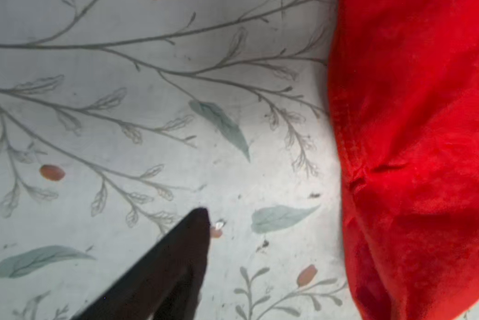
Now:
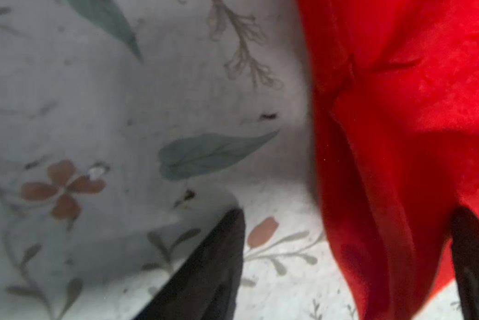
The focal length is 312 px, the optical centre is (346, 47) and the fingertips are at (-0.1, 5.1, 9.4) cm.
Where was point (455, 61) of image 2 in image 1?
[435, 163]
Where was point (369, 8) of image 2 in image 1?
[375, 135]
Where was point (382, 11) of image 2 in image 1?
[383, 136]
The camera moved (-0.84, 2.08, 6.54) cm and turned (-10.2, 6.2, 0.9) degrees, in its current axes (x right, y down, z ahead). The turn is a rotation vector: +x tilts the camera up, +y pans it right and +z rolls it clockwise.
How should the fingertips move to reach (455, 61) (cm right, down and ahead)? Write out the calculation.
Same point in image 1: (435, 163)
Lens distortion: small
Without the rotation = (435, 163) rotated by (10.2, -6.2, -0.9) degrees = (397, 100)
Disparity in x = 397 − 455 = -58 px
Pixels from centre = 397 − 346 = 51 px
Depth = (focal length × move right − pixels from centre × move ahead) ÷ disparity = (312 × (-0.84) − 51 × 6.54) ÷ (-58) = (-262.08 − 333.54) ÷ (-58) = -595.62 ÷ (-58) = 10.3 cm
Right of the camera = (x − centre x) × depth ÷ focal length = (455 − 346) × 10.3 ÷ 312 = 3.6 cm
Down from the camera = (y − centre y) × depth ÷ focal length = (61 − 47) × 10.3 ÷ 312 = 0.5 cm
From the fingertips = (right, down, depth) − fingertips = (3.6, 0.5, 10.3) − (-0.1, 5.1, 9.4) = (3.7, -4.6, 0.9) cm
Between the fingers? no
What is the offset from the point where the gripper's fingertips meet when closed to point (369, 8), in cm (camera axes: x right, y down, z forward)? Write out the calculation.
Same point in image 1: (375, 135)
Lens distortion: small, but non-square pixels can throw off triangulation
Depth by eye ≈ 8.1 cm
Right of the camera = (x − centre x) × depth ÷ focal length = (369 − 346) × 8.1 ÷ 312 = 0.6 cm
Down from the camera = (y − centre y) × depth ÷ focal length = (8 − 47) × 8.1 ÷ 312 = -1.0 cm
From the fingertips = (right, down, depth) − fingertips = (0.6, -1.0, 8.1) − (-0.1, 5.1, 9.4) = (0.7, -6.1, -1.3) cm
Between the fingers? no
